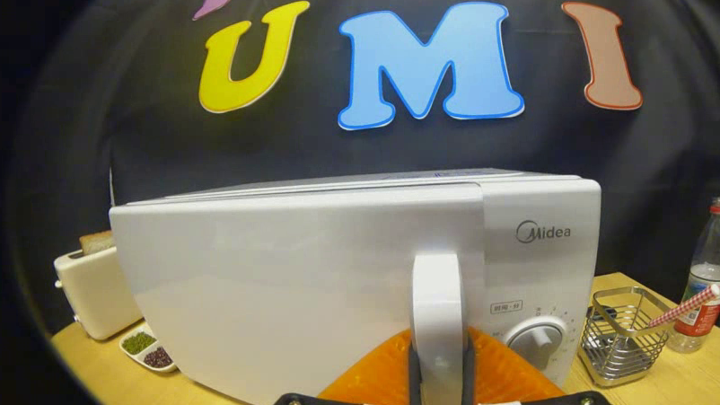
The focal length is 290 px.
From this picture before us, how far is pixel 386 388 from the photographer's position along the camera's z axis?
0.271 ft

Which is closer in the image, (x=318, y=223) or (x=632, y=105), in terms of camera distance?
(x=318, y=223)

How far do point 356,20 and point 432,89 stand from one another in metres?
0.254

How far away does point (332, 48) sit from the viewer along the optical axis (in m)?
0.514

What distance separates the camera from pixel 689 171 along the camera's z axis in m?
0.282

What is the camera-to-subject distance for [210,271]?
6.28 inches

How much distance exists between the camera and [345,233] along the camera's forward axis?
132 millimetres

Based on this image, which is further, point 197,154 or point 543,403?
point 197,154

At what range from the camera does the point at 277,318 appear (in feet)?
0.487

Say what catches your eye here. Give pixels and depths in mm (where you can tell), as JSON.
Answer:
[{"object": "white microwave", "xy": [325, 271], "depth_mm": 136}, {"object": "round dial", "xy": [535, 341]}, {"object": "wooden tabletop", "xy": [702, 399]}]

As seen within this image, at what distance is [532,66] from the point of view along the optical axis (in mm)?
403

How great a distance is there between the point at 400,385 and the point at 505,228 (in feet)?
0.282

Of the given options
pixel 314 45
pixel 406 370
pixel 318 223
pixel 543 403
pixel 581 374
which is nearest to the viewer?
pixel 543 403

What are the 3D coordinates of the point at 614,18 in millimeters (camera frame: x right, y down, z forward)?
(492, -485, 322)

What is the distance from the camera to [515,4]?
39.9cm

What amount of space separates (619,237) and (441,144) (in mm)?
387

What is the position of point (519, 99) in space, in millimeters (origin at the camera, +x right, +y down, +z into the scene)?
(257, -208, 416)

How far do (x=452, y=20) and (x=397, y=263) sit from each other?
55.3cm
